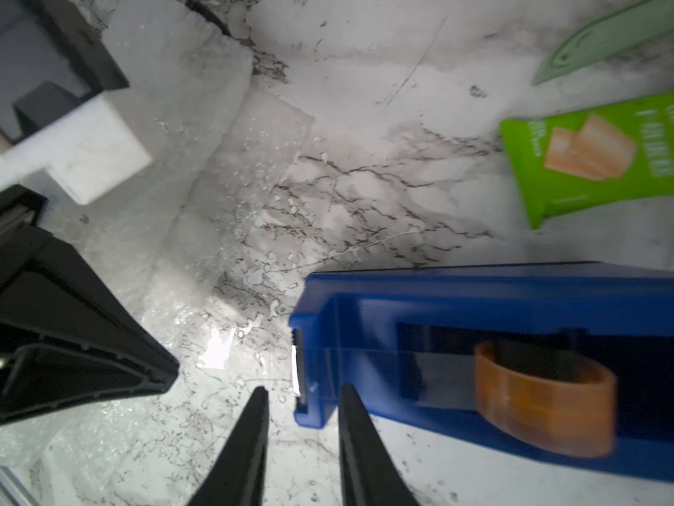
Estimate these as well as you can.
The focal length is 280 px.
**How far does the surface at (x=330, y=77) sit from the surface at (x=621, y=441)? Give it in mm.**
Just about 203 mm.

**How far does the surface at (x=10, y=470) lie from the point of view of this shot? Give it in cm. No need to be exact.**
Looks like 22 cm.

